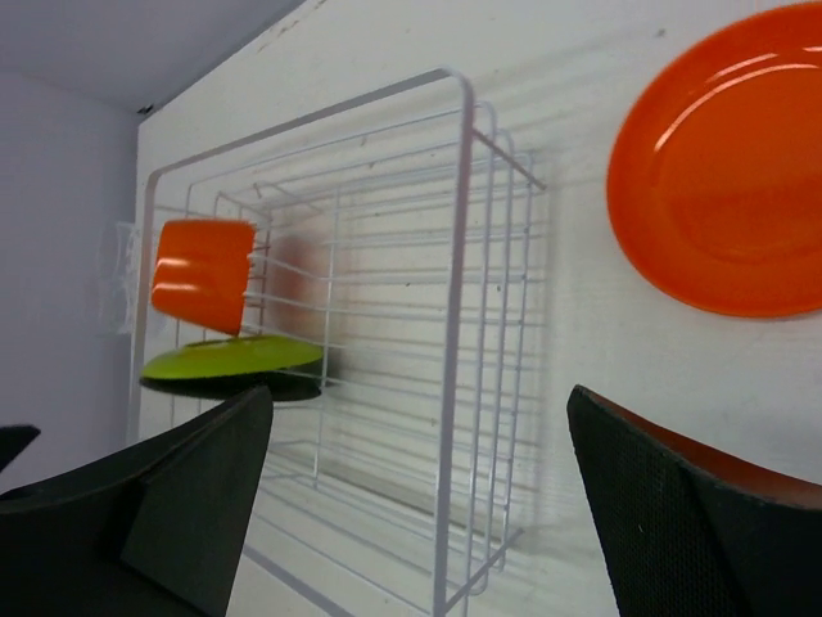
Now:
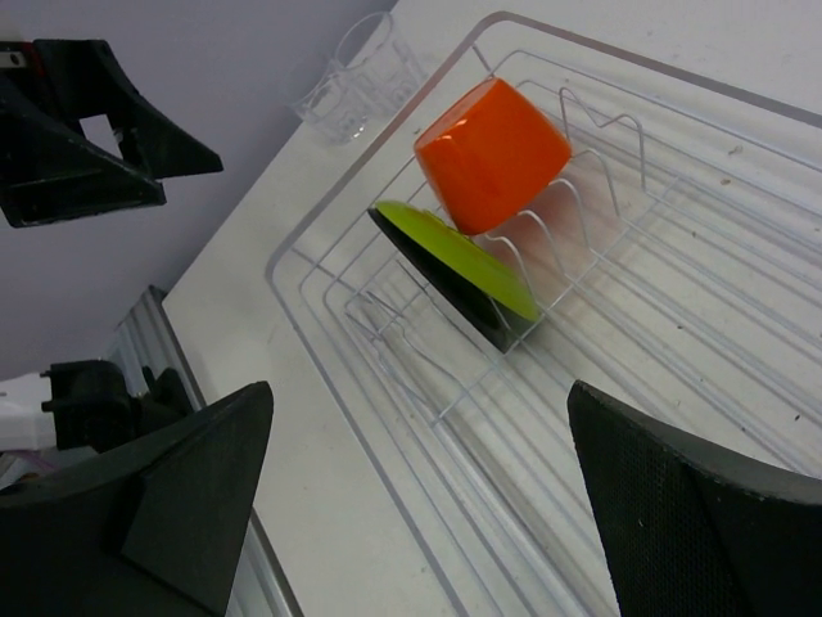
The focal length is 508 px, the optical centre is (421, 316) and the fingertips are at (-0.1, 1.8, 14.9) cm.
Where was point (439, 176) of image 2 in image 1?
[187, 312]
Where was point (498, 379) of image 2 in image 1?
[338, 416]
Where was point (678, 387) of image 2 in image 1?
[437, 327]
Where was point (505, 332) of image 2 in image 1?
[311, 381]
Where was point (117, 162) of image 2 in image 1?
out of view
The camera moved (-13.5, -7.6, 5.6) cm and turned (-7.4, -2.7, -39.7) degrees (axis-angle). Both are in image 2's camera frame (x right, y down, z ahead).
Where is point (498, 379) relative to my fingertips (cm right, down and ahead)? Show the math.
Same point in image 1: (338, 416)
Lens distortion: small
With the camera's turn undone = (338, 416) rotated by (7.4, 2.7, 39.7) degrees = (339, 287)
Shift in x = 339 - 498 = -159 px
Pixels from centre = 339 - 421 = -82 px
Depth = (focal length * move right - pixels from centre * move ahead) / shift = (508 * (-13.5) - (-82) * 5.6) / (-159) = (-6858 - (-459.2)) / (-159) = -6398.8 / (-159) = 40.2 cm
Right of the camera = (x - centre x) * depth / focal length = (498 - 421) * 40.2 / 508 = 6.1 cm
Down from the camera = (y - centre y) * depth / focal length = (379 - 316) * 40.2 / 508 = 5.0 cm
From the fingertips = (right, down, depth) - fingertips = (6.1, 5.0, 40.2) - (-0.1, 1.8, 14.9) = (6.2, 3.2, 25.3) cm
Between the fingers? no
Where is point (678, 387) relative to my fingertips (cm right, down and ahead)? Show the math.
Same point in image 1: (437, 327)
Lens distortion: small
With the camera's turn undone = (437, 327) rotated by (7.4, 2.7, 39.7) degrees = (470, 282)
Shift in x = 470 - 678 = -208 px
Pixels from centre = 470 - 421 = 49 px
Depth = (focal length * move right - pixels from centre * move ahead) / shift = (508 * (-13.5) - 49 * 5.6) / (-208) = (-6858 - 274.4) / (-208) = -7132.4 / (-208) = 34.3 cm
Right of the camera ≈ 17.6 cm
Down from the camera ≈ 4.8 cm
From the fingertips = (right, down, depth) - fingertips = (17.6, 4.8, 34.3) - (-0.1, 1.8, 14.9) = (17.7, 3.0, 19.4) cm
Between the fingers? no
